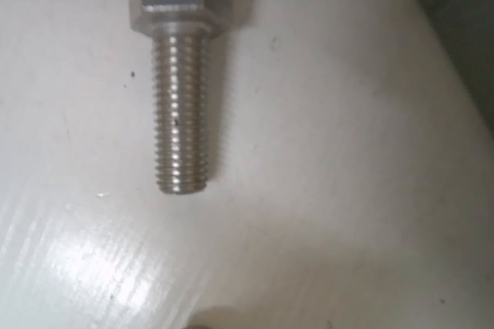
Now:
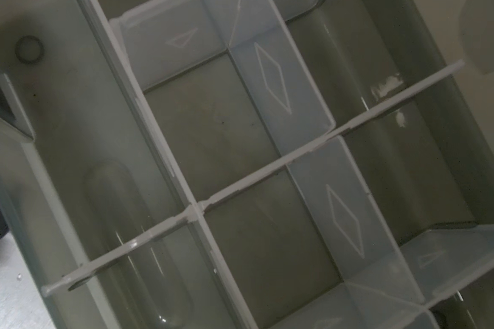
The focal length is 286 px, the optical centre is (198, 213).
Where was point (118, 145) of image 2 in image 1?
out of view
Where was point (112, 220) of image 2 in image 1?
out of view
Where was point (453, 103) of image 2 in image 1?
out of view
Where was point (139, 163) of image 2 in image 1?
out of view
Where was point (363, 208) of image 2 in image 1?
out of view
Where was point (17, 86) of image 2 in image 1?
out of view
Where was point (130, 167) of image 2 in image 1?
out of view
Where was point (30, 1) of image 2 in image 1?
out of view
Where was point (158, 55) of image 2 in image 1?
out of view
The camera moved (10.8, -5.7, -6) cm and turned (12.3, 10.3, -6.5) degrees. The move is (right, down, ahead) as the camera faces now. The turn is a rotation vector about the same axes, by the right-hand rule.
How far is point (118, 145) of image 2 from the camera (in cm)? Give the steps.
Match in image 1: out of view, so can't triangulate
Depth by eye ~ 16.0 cm
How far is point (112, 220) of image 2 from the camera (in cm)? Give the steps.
Match in image 1: out of view, so can't triangulate
Depth by eye ~ 15.7 cm
